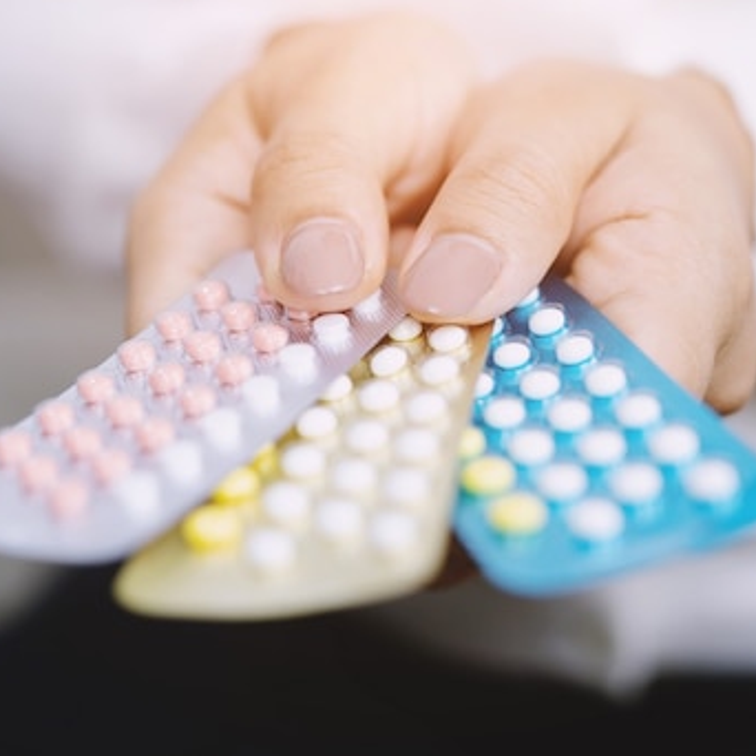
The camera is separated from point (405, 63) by 392 mm.
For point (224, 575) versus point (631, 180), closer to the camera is point (224, 575).
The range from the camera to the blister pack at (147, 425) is 320 mm.
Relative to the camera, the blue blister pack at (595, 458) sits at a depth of 310 mm.
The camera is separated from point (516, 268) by 340 mm.
